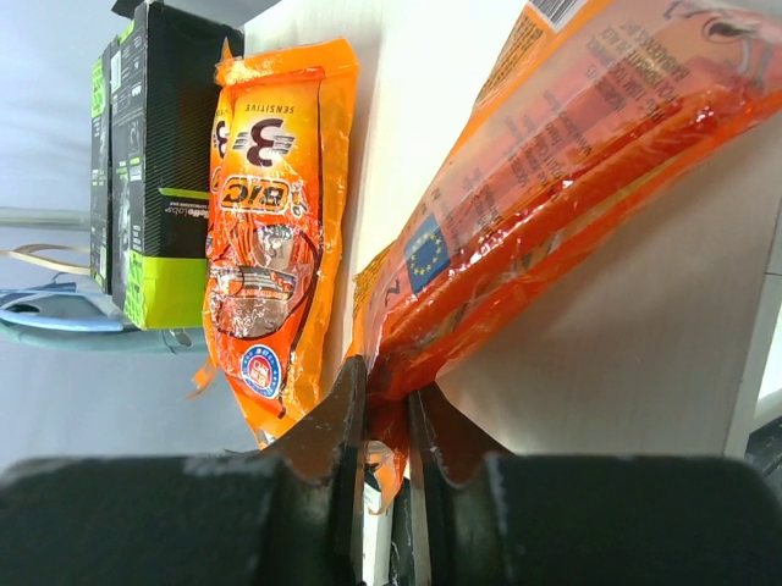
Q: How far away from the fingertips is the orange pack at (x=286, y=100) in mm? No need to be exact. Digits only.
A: 112
